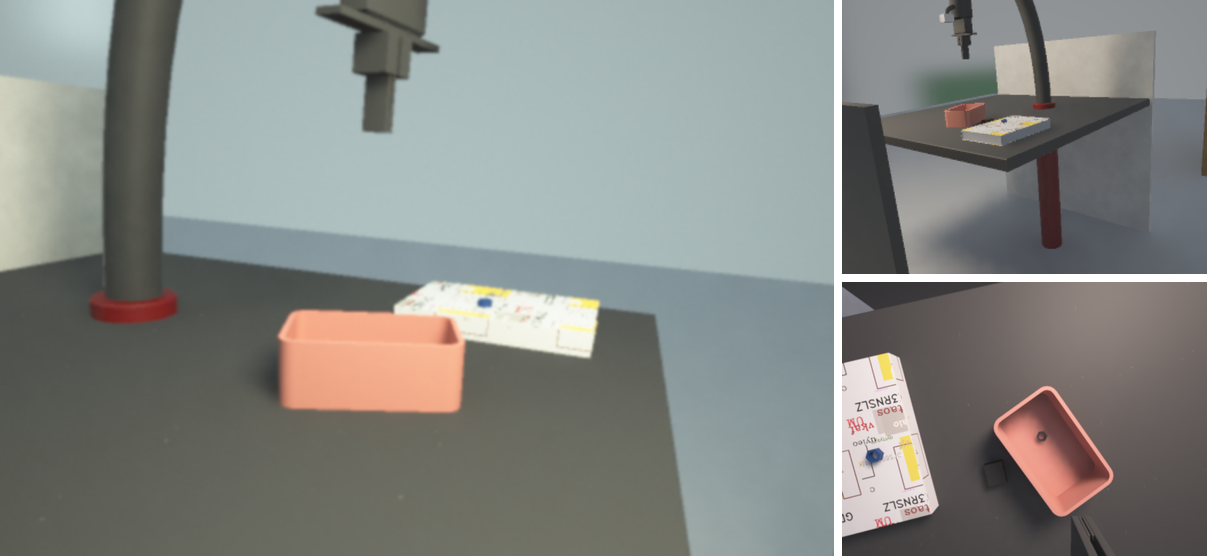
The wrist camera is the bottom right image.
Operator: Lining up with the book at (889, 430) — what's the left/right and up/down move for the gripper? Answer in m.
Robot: Needs 0.200 m left and 0.040 m up to point at the book at (889, 430).
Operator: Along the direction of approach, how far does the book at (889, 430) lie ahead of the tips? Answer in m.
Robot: Around 0.173 m forward.
